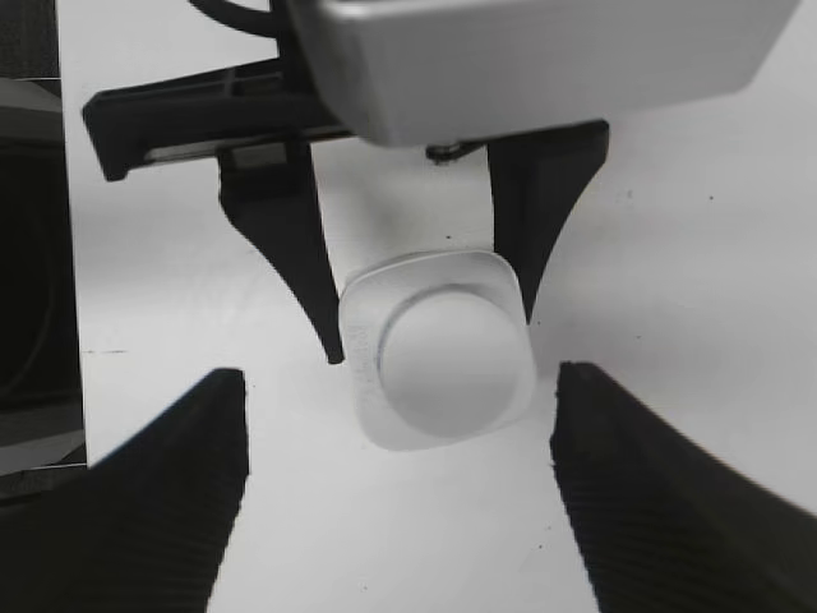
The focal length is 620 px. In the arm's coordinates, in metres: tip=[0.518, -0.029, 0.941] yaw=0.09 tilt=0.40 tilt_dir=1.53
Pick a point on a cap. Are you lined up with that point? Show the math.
Cap: at (453, 358)
Where the gripper would land: (392, 371)
Error right in the picture ≈ 0.016 m
Error up in the picture ≈ 0.004 m
Picture right, in the arm's axes = (cos(yaw), sin(yaw)) = (cos(0.09), sin(0.09)) = (0.996, 0.090)
Picture up, in the arm's axes = (-sin(yaw), cos(yaw)) = (-0.090, 0.996)
Move = error right × picture right + error up × picture up = 0.016 × (0.996, 0.090) + 0.004 × (-0.090, 0.996) = (0.016, 0.005) m
Goal = tip + move = (0.518, -0.029) + (0.016, 0.005) = (0.534, -0.024) m
Length of the move = √(0.016² + 0.005²) = 0.017 m
Lined up (within 0.02 m)? 0.017 < 0.02, so yes
